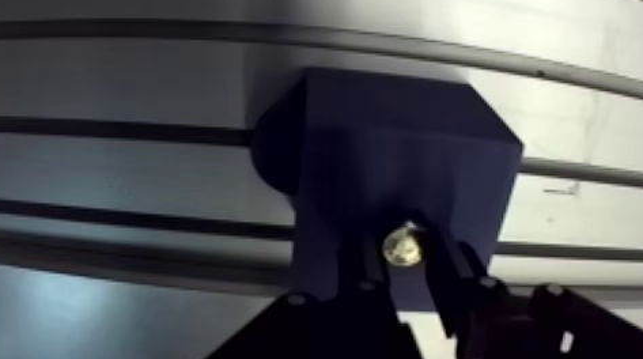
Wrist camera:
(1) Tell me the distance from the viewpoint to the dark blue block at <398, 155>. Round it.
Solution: 0.17 meters, roughly.
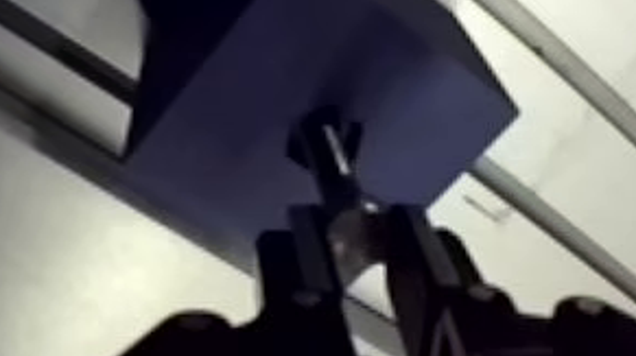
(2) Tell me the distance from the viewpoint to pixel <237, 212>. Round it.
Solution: 0.22 meters, roughly.
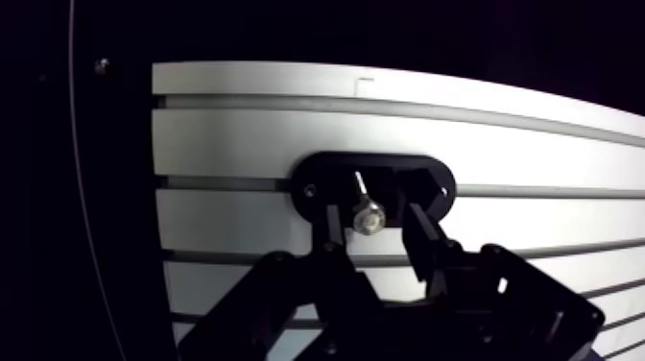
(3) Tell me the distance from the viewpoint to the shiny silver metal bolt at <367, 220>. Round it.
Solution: 0.18 meters, roughly.
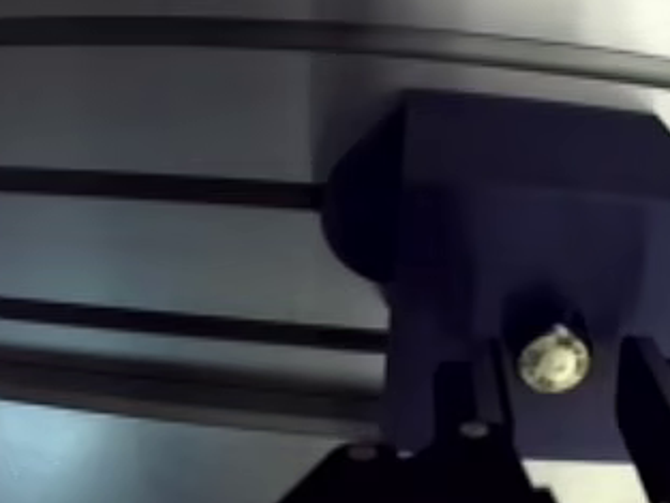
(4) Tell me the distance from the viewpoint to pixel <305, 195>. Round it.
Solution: 0.25 meters, roughly.
